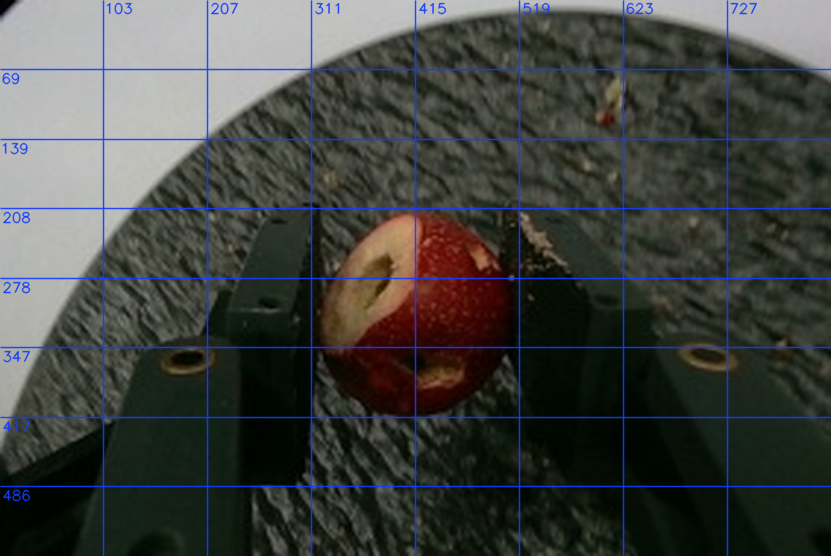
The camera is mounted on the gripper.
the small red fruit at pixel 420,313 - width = 29 mm
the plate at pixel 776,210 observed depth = 119 mm
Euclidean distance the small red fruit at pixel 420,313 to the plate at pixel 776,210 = 77 mm
